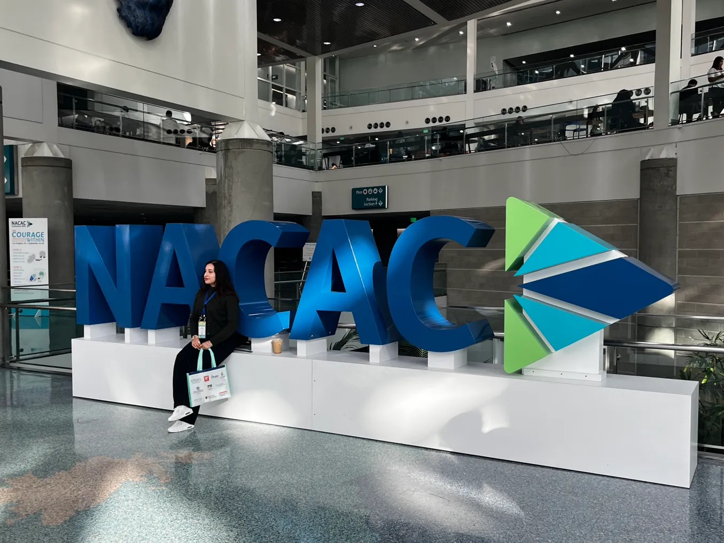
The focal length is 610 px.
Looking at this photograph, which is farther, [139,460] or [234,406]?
[234,406]

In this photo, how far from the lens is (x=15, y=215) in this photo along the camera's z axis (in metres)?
18.5

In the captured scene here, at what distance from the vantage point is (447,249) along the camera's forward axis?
16.1 metres

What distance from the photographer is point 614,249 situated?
427 centimetres

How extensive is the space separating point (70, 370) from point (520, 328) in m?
6.04

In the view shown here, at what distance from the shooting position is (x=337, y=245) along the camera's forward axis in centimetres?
531

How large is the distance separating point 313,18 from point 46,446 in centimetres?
1652

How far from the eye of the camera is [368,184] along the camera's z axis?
64.6ft

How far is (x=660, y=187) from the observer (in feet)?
39.9

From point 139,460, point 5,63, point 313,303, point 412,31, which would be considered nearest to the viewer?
point 139,460

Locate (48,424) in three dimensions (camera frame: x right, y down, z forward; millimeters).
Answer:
(-2852, 1392, 5566)

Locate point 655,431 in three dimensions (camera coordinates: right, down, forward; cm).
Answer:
(195, 106, 407)

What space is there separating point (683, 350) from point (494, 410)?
4.73ft

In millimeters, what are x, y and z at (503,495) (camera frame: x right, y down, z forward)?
(905, 1433, 3914)

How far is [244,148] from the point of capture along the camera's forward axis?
40.8 ft

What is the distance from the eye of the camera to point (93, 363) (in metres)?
6.51

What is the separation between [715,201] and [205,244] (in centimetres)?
1001

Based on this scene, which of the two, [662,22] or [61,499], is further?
[662,22]

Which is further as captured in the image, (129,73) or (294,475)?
(129,73)

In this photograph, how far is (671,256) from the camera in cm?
1216

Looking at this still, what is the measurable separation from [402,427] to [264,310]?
1.88 m

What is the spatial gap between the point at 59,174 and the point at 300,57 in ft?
39.9

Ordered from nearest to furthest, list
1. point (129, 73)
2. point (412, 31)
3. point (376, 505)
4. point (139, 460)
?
point (376, 505), point (139, 460), point (129, 73), point (412, 31)
